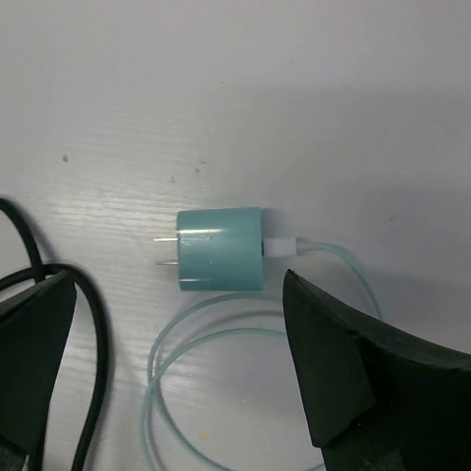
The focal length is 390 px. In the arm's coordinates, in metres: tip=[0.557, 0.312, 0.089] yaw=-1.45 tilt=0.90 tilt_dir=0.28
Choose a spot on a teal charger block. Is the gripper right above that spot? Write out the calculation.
Teal charger block: at (220, 240)
Where the gripper would land: (197, 271)
Error right in the image ≈ 0.012 m
Error up in the image ≈ 0.016 m
Image right, in the arm's axes = (cos(yaw), sin(yaw)) = (cos(-1.45), sin(-1.45)) = (0.121, -0.993)
Image up, in the arm's axes = (-sin(yaw), cos(yaw)) = (0.993, 0.121)
Move = error right × image right + error up × image up = 0.012 × (0.121, -0.993) + 0.016 × (0.993, 0.121) = (0.017, -0.010) m
New position = tip + move = (0.557, 0.312) + (0.017, -0.010) = (0.574, 0.302) m
Length of the move = √(0.017² + (-0.010)²) = 0.01972 m
Lined up (within 0.02 m)? 0.01972 < 0.02, so yes
